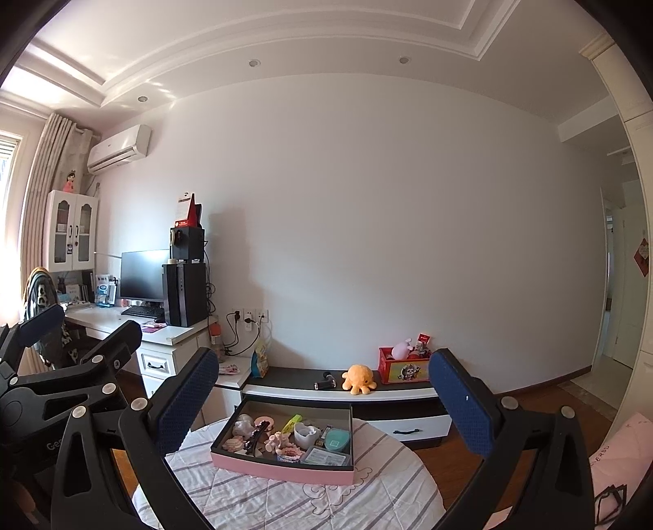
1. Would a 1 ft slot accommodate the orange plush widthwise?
Yes
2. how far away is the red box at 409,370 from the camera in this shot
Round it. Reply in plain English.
The distance between the camera and the red box at 409,370 comes out to 5 ft.
